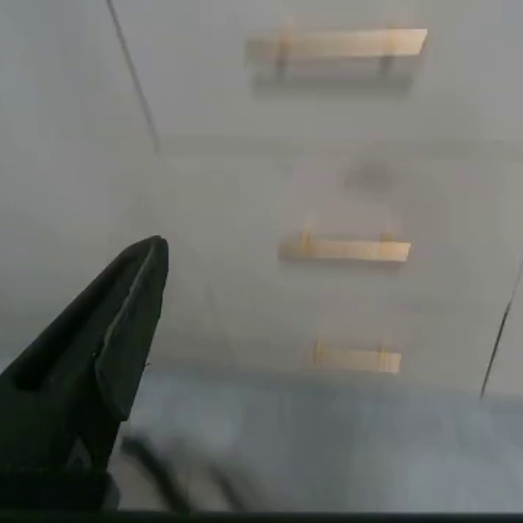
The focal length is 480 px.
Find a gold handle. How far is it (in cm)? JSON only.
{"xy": [379, 361], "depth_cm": 74.0}
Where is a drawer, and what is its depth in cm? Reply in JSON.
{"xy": [483, 87], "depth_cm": 40.2}
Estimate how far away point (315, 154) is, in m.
0.479
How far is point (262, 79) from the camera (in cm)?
42.9
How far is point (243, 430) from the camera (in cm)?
82.8
